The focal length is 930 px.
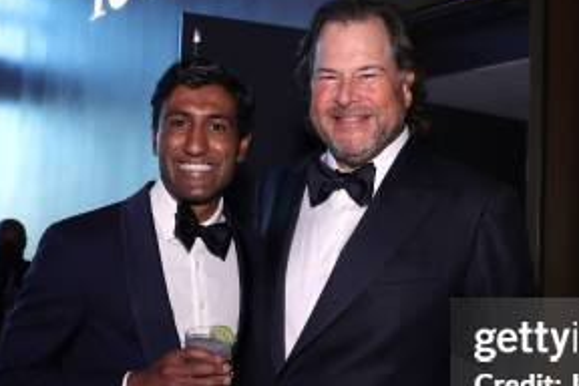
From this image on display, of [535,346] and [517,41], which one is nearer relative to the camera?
[535,346]

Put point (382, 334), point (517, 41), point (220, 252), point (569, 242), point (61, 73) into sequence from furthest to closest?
point (61, 73) > point (517, 41) > point (569, 242) > point (220, 252) > point (382, 334)

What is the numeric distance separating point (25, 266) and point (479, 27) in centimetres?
317

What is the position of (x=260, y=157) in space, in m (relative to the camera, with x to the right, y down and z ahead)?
(-0.10, -0.12, 3.19)

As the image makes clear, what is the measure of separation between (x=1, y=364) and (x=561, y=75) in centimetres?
143

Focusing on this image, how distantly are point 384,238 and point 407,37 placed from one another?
0.42 metres

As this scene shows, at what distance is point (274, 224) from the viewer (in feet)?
6.21

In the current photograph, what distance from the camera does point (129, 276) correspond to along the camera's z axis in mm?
1797

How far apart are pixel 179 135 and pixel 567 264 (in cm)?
103

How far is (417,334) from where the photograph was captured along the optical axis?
5.35 feet

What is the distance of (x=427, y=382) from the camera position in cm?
163

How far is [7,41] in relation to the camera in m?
9.07

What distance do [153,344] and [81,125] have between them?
4.88 m

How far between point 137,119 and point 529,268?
13.2ft

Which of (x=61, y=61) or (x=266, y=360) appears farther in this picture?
(x=61, y=61)

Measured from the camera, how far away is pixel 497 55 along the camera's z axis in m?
3.35

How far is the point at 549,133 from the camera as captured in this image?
7.22ft

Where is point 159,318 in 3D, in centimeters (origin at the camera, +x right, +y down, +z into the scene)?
(-25, 24, 178)

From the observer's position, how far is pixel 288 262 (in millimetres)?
1806

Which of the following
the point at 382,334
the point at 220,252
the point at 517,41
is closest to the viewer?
the point at 382,334

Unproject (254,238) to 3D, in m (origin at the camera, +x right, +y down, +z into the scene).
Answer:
(-0.07, 0.09, 1.94)

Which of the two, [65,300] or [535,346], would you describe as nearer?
[65,300]

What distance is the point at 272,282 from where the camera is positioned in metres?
1.77
